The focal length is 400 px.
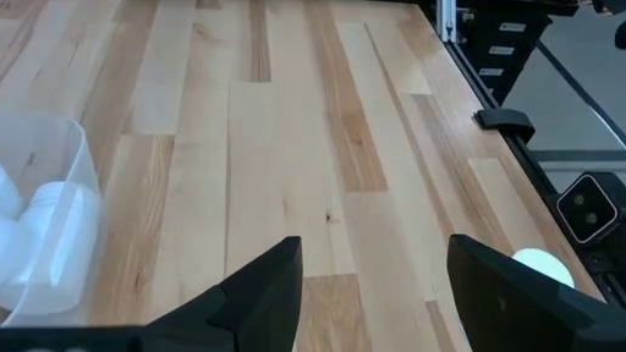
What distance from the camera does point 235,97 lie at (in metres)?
0.40

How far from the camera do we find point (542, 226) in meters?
0.32

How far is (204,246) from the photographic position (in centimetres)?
28.1

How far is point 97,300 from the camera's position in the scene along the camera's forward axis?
9.80 inches

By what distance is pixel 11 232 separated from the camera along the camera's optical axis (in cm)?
19.4

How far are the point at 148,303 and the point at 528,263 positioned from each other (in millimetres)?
226

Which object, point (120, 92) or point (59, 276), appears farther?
point (120, 92)

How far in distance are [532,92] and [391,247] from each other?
7.128 feet

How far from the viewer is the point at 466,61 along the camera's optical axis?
1.622 feet

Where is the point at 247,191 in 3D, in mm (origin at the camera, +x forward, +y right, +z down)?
(318, -51, 12)

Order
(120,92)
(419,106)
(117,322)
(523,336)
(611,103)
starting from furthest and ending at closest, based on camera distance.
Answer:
(611,103)
(419,106)
(120,92)
(117,322)
(523,336)

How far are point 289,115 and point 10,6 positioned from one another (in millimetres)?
350

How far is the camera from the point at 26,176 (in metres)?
0.26

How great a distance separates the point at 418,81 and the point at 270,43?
0.18 meters

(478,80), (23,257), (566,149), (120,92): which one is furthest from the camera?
(566,149)

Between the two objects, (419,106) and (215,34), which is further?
(215,34)

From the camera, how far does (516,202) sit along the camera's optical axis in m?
0.34

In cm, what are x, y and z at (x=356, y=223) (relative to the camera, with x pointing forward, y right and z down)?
(30.6, 3.4, 3.7)

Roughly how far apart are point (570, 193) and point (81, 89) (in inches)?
17.37

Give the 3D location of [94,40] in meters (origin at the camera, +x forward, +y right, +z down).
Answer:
(0.442, -0.232, -0.144)

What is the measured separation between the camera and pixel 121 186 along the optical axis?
12.21 inches

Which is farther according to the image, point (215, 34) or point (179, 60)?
point (215, 34)

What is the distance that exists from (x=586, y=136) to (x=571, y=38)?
1114 millimetres
